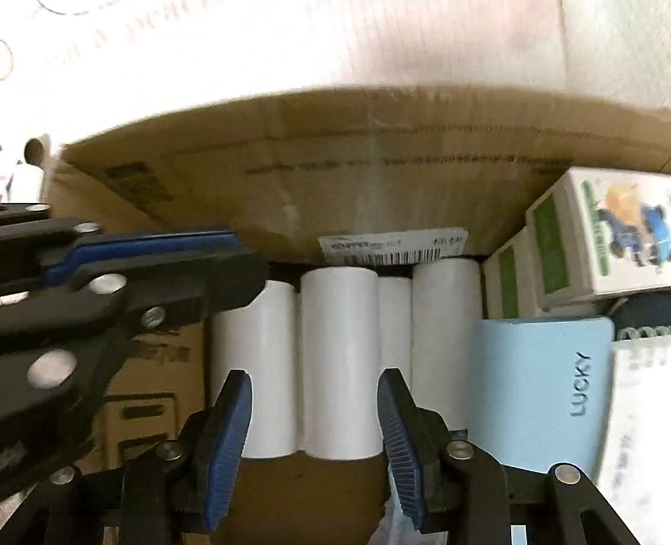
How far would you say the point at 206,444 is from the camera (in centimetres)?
7.6

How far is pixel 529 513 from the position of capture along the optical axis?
63 mm

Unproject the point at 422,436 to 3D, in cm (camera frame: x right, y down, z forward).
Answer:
(2.1, 3.9, 8.2)

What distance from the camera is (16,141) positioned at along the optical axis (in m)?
0.33

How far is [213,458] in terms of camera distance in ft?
0.23

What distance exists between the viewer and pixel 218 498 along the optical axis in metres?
0.07

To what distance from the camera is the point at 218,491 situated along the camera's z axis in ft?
0.23

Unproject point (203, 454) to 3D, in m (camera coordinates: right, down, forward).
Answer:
(-0.028, 0.040, 0.072)

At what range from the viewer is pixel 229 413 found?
89 millimetres

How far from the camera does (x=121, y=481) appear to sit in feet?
0.21

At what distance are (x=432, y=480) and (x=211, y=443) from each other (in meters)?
0.05

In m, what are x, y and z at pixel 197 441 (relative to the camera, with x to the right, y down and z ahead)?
(-0.032, 0.039, 0.077)

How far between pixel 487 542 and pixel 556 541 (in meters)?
0.02

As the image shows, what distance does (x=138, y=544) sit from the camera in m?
0.04
